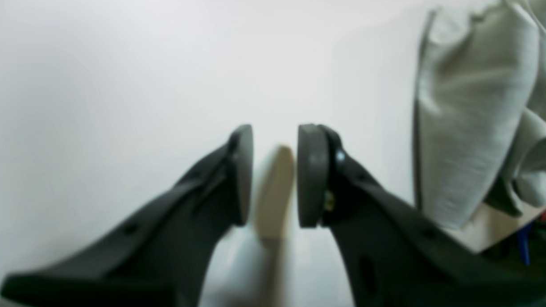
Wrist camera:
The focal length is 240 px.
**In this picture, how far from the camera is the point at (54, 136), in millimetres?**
85

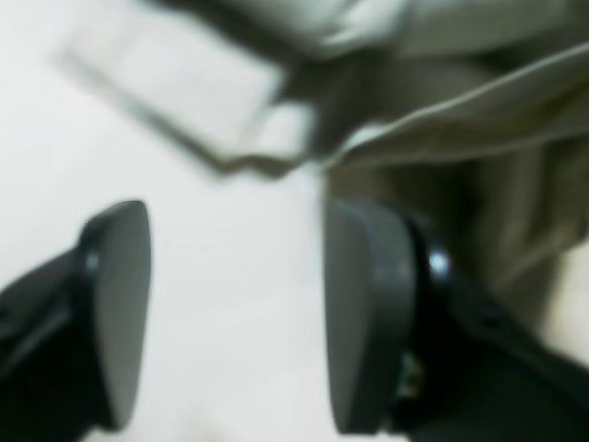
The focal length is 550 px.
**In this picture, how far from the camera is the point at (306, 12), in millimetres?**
231

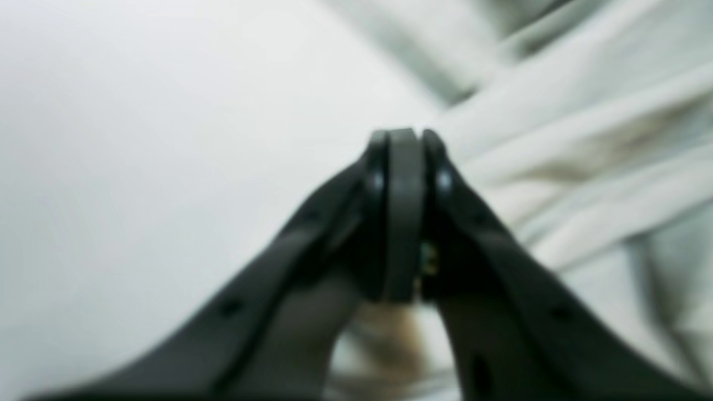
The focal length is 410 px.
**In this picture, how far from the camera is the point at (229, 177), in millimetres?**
116

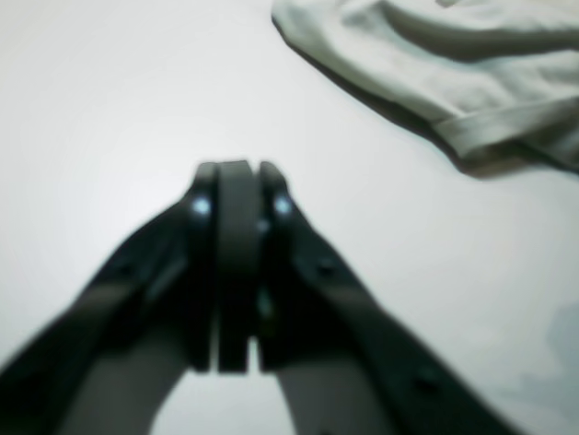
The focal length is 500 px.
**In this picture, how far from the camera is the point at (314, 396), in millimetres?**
84

